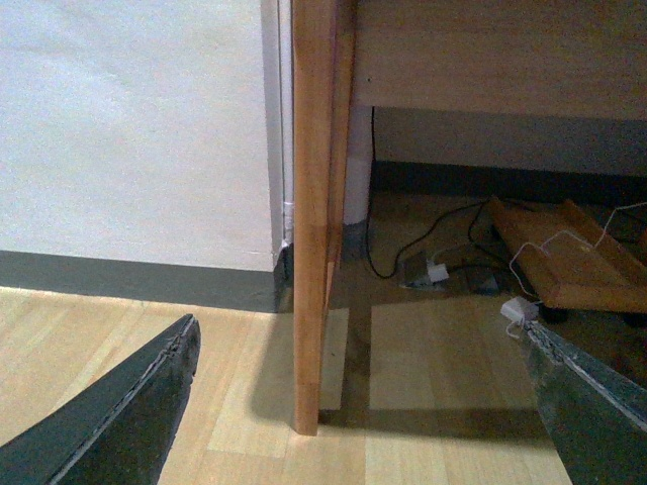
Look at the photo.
Distance from the desk leg seen at column 310, row 221 to the spot at pixel column 65, row 24 (centimetres)? Answer in JSON.
Answer:
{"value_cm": 52.8}
The spot at pixel column 243, row 255 closer than 190 cm to the lens? Answer in JSON.
Answer:
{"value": true}
Is the desk leg seen at column 310, row 221 farther from the camera than the spot at pixel column 235, row 286, or is it the other way around? Answer in JSON.
Answer:
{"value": "spot at pixel column 235, row 286"}
